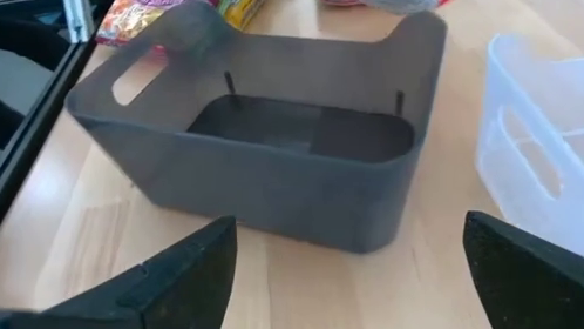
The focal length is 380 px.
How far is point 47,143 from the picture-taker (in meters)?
0.334

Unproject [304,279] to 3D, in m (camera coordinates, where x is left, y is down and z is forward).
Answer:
(-0.007, 0.063, 0.209)

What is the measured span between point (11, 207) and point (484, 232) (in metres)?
0.319

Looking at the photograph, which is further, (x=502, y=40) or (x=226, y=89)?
(x=226, y=89)

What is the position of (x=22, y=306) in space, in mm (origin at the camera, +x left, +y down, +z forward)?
(154, 81, 224)

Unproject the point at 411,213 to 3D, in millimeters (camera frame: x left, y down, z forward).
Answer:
(-73, 30, 228)

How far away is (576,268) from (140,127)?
184mm

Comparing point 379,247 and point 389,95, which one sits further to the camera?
point 389,95

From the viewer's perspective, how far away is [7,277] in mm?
241

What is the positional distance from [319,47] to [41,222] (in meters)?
0.232

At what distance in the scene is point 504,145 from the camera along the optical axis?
0.200 meters

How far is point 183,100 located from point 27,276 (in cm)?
15.6

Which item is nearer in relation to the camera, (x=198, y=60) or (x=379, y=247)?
(x=379, y=247)

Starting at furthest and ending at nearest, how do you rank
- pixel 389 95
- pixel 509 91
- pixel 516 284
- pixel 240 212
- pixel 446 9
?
pixel 446 9
pixel 389 95
pixel 240 212
pixel 509 91
pixel 516 284

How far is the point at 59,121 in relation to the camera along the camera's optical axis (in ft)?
1.166

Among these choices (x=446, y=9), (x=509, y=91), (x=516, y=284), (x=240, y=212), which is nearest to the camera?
(x=516, y=284)

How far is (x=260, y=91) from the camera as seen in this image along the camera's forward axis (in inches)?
12.91

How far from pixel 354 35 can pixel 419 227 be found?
23.3cm

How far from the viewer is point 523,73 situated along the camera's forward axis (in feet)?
0.727

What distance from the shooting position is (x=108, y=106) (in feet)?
0.767

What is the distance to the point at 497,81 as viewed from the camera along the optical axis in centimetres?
19.1

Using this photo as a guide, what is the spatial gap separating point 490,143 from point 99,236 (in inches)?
9.91

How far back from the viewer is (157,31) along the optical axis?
0.273 m
